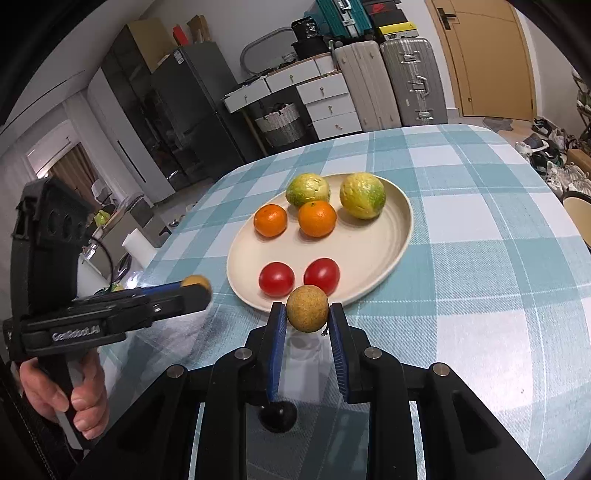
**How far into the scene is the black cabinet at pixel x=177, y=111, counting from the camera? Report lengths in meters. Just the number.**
1.772

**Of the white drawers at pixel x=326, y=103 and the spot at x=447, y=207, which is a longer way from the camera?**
white drawers at pixel x=326, y=103

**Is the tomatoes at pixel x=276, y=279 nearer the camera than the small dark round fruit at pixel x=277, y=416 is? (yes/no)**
no

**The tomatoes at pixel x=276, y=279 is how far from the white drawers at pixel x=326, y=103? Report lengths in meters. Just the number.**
1.886

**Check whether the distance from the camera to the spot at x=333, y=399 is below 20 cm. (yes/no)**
yes

